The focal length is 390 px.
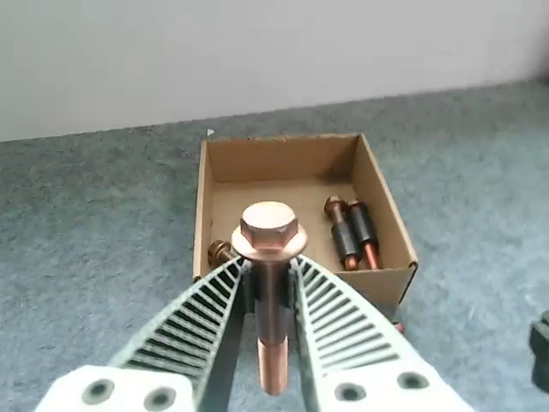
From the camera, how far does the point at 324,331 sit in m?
0.093

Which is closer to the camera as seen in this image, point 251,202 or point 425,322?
point 425,322

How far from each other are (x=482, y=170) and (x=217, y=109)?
30.1cm

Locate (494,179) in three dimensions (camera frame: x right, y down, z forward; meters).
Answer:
(0.225, -0.027, 0.397)

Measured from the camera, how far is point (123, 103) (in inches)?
16.83

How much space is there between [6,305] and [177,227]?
5.43 inches

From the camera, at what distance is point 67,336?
0.892 ft

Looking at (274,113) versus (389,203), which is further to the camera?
(274,113)

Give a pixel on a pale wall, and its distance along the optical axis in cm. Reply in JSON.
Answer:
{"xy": [257, 51], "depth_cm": 42.3}

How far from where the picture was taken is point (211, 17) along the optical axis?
38.6 cm

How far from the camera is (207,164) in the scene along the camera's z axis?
1.097 feet

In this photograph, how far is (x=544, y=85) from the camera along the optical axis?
1.748 feet

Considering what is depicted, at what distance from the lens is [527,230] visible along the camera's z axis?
0.350 metres

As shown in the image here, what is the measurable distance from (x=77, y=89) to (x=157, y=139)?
92 millimetres

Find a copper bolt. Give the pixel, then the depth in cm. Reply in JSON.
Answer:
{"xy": [269, 257], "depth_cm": 10.9}

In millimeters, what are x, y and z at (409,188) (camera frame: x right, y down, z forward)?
(135, -18, 387)

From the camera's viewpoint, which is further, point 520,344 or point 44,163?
point 44,163

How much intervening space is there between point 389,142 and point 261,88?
161 mm

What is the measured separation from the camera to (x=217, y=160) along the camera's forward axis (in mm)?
358
